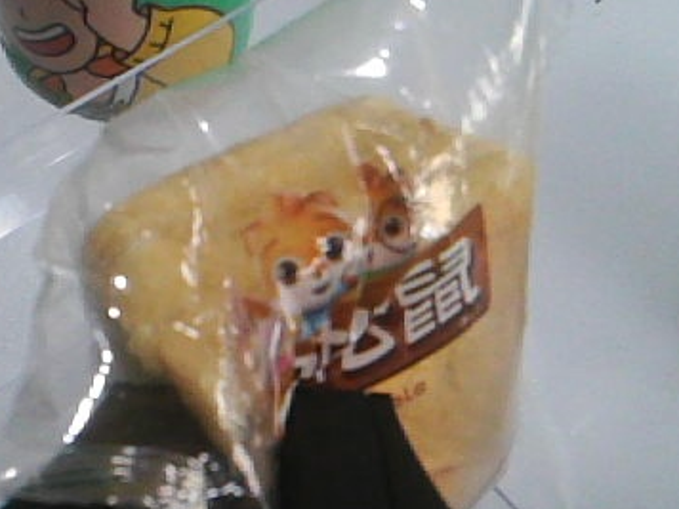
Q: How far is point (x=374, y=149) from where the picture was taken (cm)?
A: About 13.9cm.
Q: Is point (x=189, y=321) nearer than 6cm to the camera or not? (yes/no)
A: no
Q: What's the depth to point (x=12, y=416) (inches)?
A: It's 14.6in away.
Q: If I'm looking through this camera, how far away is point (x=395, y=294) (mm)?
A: The camera is 136mm from point (x=395, y=294).
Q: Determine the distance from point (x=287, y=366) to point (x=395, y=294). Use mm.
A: It's about 24mm.
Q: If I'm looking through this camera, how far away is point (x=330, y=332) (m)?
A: Somewhere near 0.129m.
